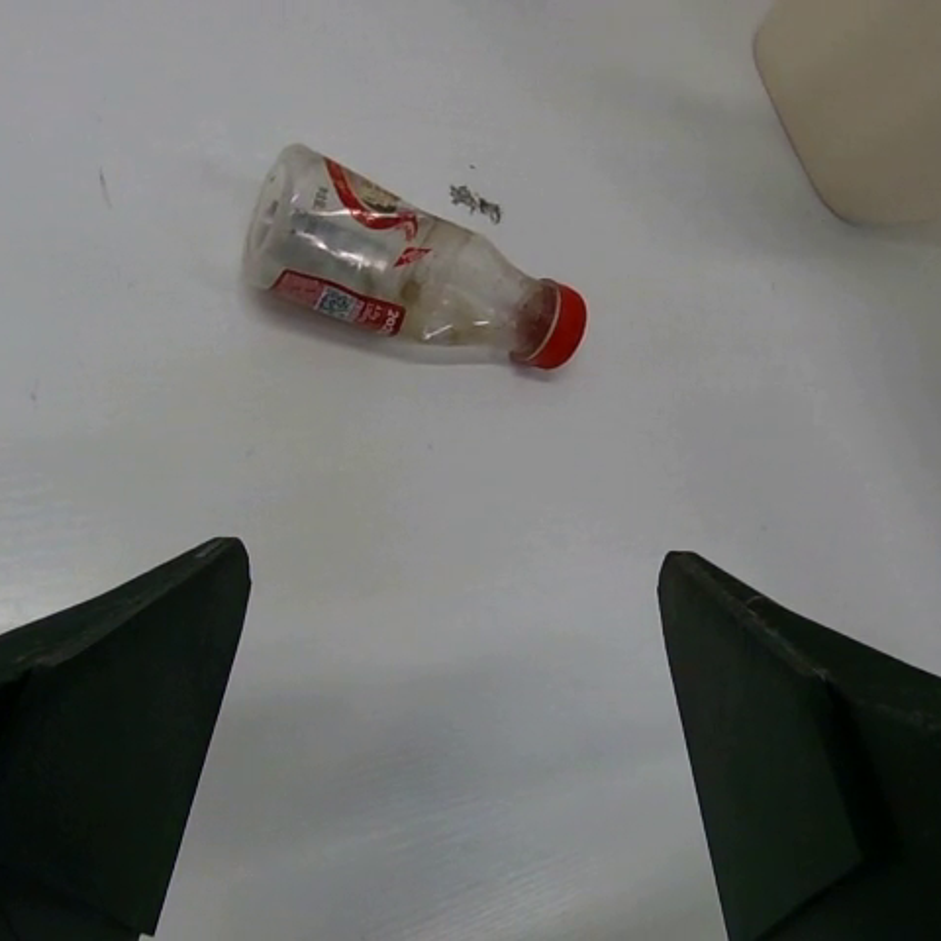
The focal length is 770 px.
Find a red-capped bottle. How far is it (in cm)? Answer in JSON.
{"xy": [412, 285], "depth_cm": 31.0}
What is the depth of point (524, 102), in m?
0.426
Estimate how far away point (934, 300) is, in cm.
55.6
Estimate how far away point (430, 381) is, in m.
0.349
